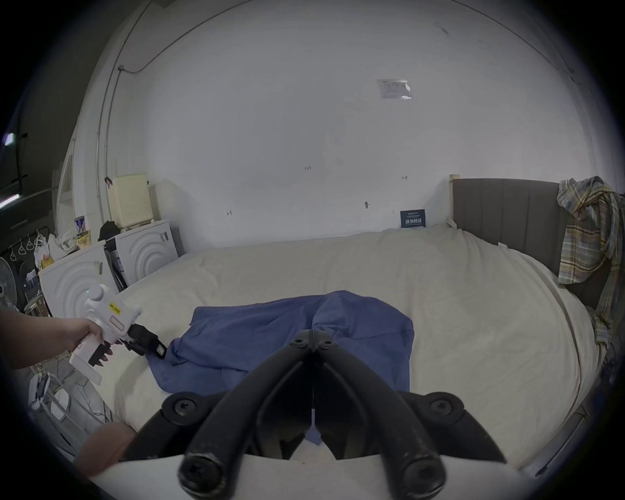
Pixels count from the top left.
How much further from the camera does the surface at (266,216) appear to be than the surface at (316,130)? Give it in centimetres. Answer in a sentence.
It's 23.4 cm farther away.

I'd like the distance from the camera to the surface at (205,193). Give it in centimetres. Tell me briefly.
Close to 128.2 cm.

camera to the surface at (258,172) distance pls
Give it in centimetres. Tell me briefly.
Approximately 117.1 cm.

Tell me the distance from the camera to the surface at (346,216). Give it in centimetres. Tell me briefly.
About 116.9 cm from the camera.

